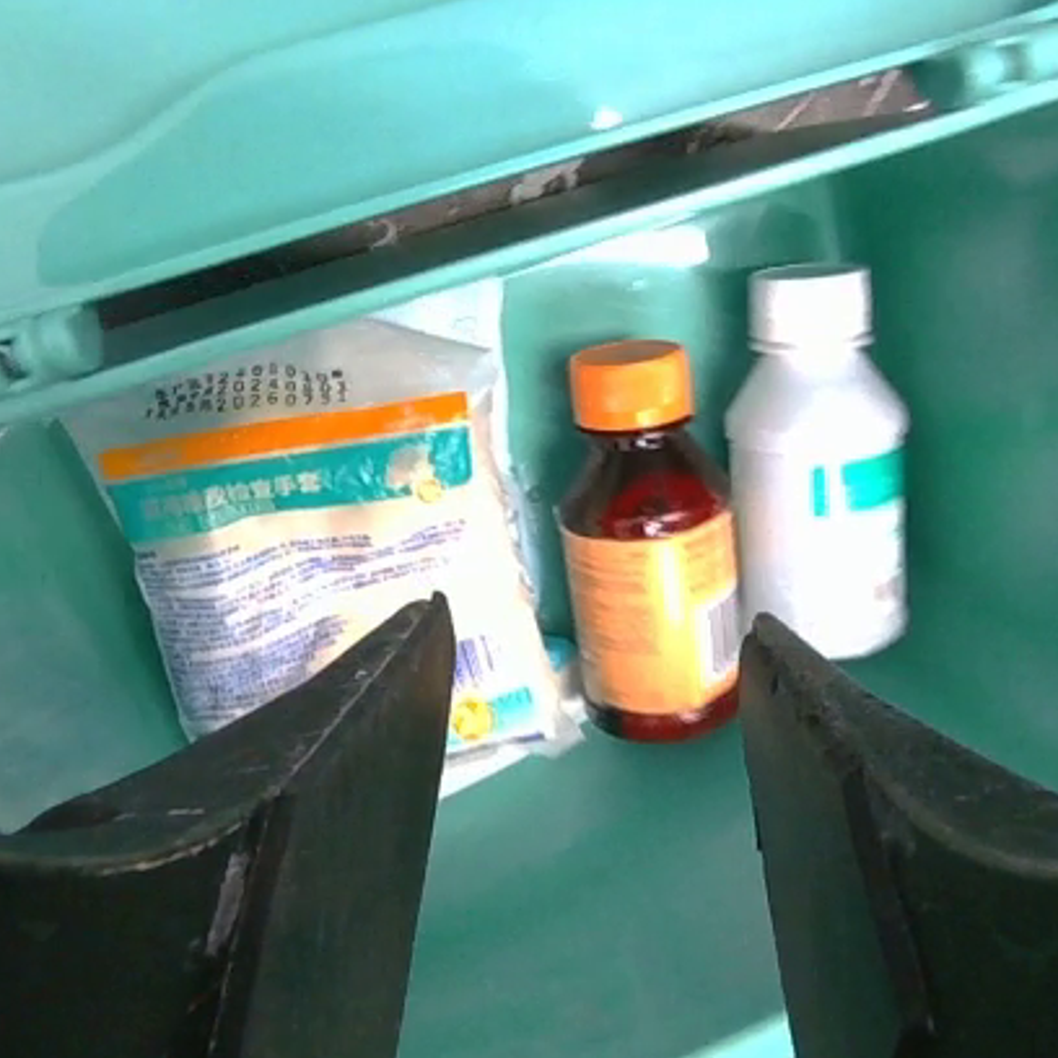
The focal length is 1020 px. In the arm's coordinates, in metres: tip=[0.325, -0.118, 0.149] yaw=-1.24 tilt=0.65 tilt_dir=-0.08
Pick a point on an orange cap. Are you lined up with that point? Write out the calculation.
Orange cap: at (631, 385)
Where the gripper would land if it went straight down: (487, 483)
Offset right in the picture: about 0.035 m
Offset up in the picture: about 0.020 m
Picture right, in the arm's axes = (cos(yaw), sin(yaw)) = (cos(-1.24), sin(-1.24)) = (0.325, -0.946)
Picture up, in the arm's axes = (-sin(yaw), cos(yaw)) = (0.946, 0.325)
Move = offset right * picture right + offset up * picture up = 0.035 * (0.325, -0.946) + 0.020 * (0.946, 0.325) = (0.030, -0.027) m
New position = tip + move = (0.325, -0.118) + (0.030, -0.027) = (0.355, -0.145) m
Distance to move = sqrt(0.030^2 + (-0.027)^2) = 0.040 m
Lined up (within 0.02 m)? 0.040 >= 0.02, so no
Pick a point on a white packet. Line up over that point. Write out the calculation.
White packet: at (307, 483)
Where the gripper would land if it went straight down: (487, 483)
Offset right in the picture: about -0.039 m
Offset up in the picture: about 0.004 m
Picture right, in the arm's axes = (cos(yaw), sin(yaw)) = (cos(-1.24), sin(-1.24)) = (0.325, -0.946)
Picture up, in the arm's axes = (-sin(yaw), cos(yaw)) = (0.946, 0.325)
Move = offset right * picture right + offset up * picture up = -0.039 * (0.325, -0.946) + 0.004 * (0.946, 0.325) = (-0.009, 0.038) m
New position = tip + move = (0.325, -0.118) + (-0.009, 0.038) = (0.316, -0.080) m
Distance to move = sqrt((-0.009)^2 + 0.038^2) = 0.039 m
Lined up already (within 0.02 m)? 0.039 >= 0.02, so no
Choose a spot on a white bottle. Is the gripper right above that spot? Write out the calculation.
White bottle: at (815, 418)
Where the gripper would land if it went straight down: (487, 483)
Offset right in the picture: about 0.082 m
Offset up in the picture: about 0.010 m
Picture right, in the arm's axes = (cos(yaw), sin(yaw)) = (cos(-1.24), sin(-1.24)) = (0.325, -0.946)
Picture up, in the arm's axes = (-sin(yaw), cos(yaw)) = (0.946, 0.325)
Move = offset right * picture right + offset up * picture up = 0.082 * (0.325, -0.946) + 0.010 * (0.946, 0.325) = (0.036, -0.074) m
New position = tip + move = (0.325, -0.118) + (0.036, -0.074) = (0.361, -0.192) m
Distance to move = sqrt(0.036^2 + (-0.074)^2) = 0.082 m
Lined up (within 0.02 m)? 0.082 >= 0.02, so no
